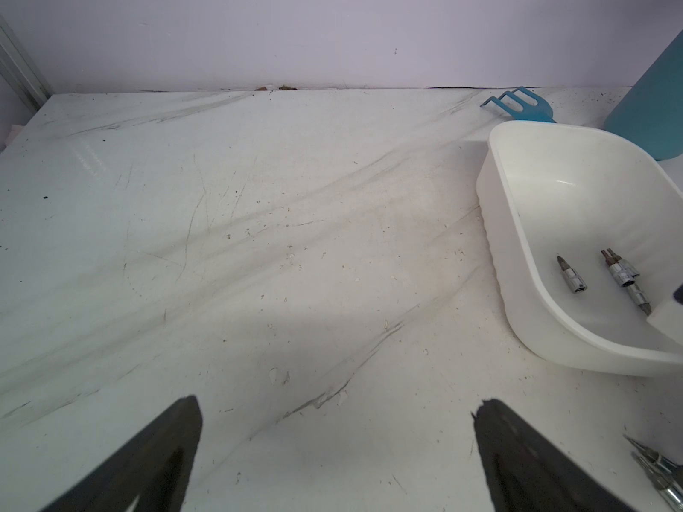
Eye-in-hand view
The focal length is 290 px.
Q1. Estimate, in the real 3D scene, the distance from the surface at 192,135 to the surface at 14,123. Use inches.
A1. around 10.8 inches

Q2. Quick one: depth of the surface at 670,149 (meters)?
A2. around 0.378 meters

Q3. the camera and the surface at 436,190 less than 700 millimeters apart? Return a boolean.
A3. true

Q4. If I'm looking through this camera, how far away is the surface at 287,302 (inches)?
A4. around 10.2 inches

